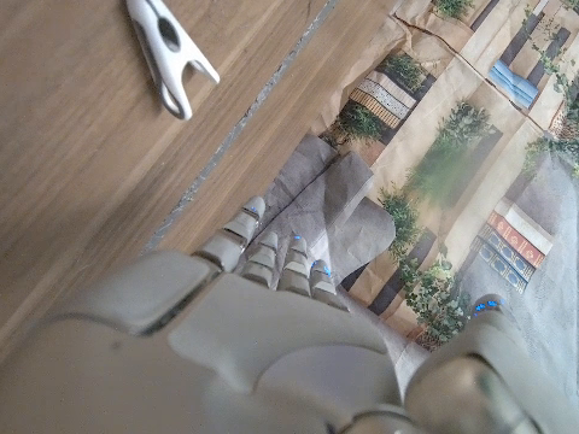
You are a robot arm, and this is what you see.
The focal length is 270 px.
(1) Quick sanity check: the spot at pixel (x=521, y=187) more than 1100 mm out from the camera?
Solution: no
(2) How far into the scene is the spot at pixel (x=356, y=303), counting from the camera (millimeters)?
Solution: 525
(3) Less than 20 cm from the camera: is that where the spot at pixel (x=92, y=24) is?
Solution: yes
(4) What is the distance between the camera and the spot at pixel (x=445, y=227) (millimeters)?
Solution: 512
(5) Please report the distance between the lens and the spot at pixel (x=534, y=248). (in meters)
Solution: 0.506
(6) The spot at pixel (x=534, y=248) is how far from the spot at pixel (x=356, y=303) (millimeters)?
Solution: 391
